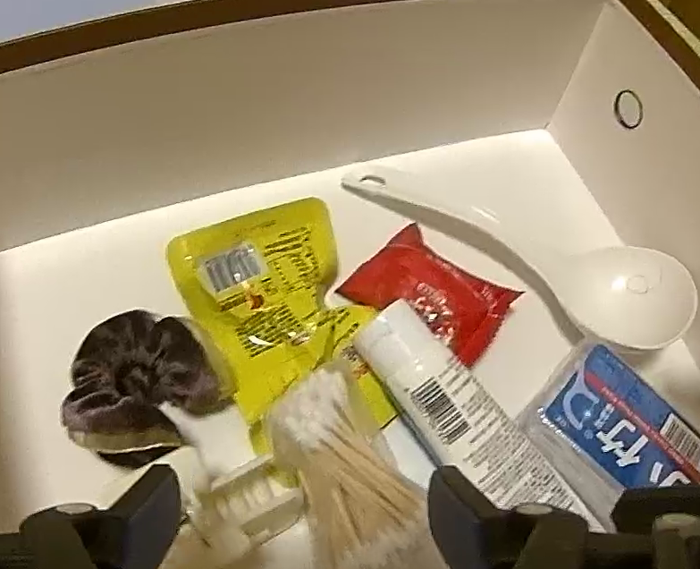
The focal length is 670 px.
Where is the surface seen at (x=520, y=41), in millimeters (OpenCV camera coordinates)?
(83, -119, 299)

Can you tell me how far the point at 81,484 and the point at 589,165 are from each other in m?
0.29

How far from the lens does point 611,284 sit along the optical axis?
0.968ft

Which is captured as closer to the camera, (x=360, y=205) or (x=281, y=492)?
(x=281, y=492)

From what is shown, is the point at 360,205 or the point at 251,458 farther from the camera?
the point at 360,205

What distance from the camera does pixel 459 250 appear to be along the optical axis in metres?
0.31

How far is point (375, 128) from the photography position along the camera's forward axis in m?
0.32

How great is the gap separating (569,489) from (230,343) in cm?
14.7

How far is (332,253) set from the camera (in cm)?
28.4

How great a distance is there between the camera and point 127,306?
27.5cm

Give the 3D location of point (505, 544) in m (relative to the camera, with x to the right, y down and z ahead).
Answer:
(0.027, 0.044, 0.104)

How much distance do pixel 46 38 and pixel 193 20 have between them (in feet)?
0.18

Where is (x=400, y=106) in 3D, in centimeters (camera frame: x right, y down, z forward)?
(2.4, -8.6, 30.9)

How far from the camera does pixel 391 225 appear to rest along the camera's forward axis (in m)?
0.31

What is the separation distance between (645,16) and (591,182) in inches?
3.84

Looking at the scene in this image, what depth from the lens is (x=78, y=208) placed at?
281 mm

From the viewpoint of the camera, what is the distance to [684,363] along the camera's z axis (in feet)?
0.97

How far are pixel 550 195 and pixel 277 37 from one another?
0.17 metres

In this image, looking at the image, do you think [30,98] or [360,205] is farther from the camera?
[360,205]

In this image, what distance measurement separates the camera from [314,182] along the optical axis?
322 mm

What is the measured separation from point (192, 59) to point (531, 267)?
0.592ft
